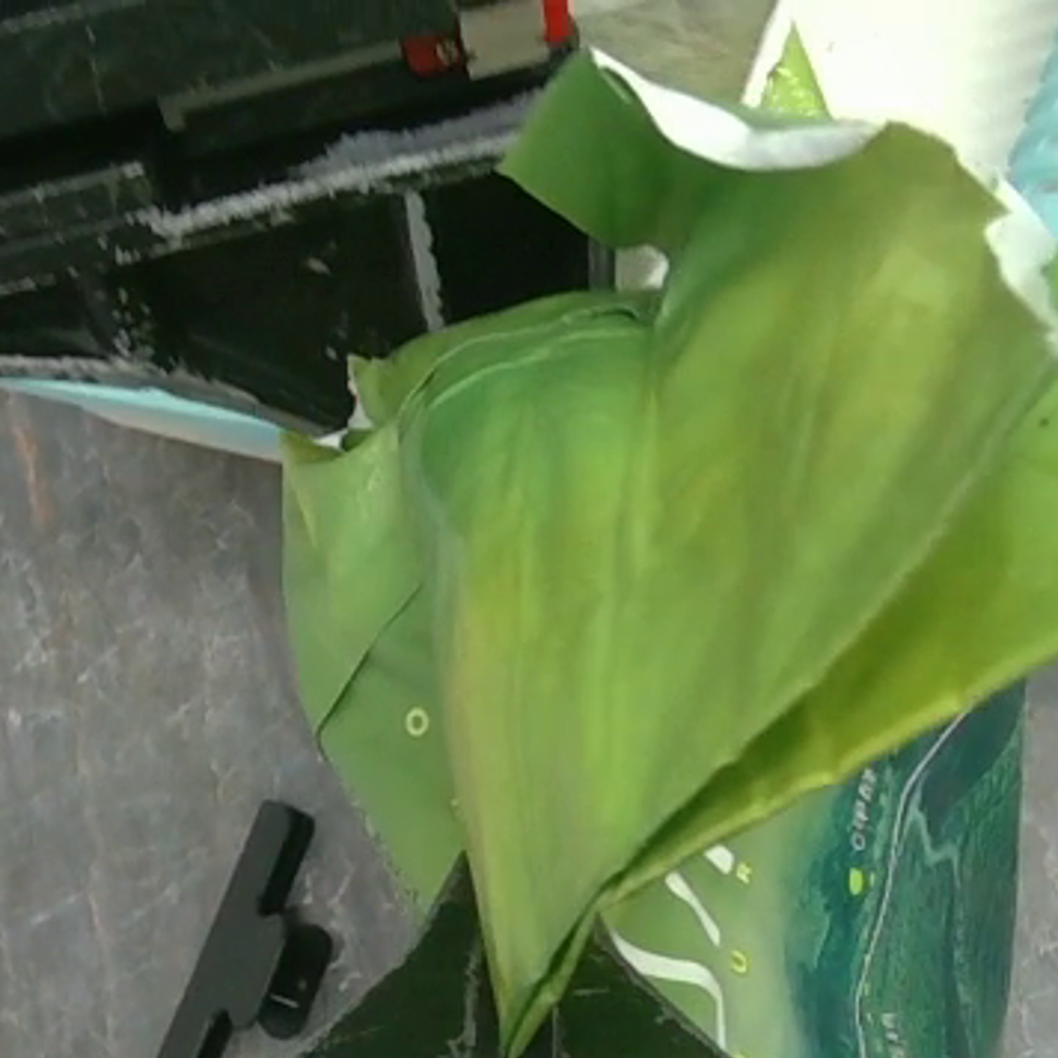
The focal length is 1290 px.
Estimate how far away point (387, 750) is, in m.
0.176
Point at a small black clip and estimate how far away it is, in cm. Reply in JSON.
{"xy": [265, 958], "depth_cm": 39.8}
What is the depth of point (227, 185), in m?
0.146
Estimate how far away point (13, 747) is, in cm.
48.0
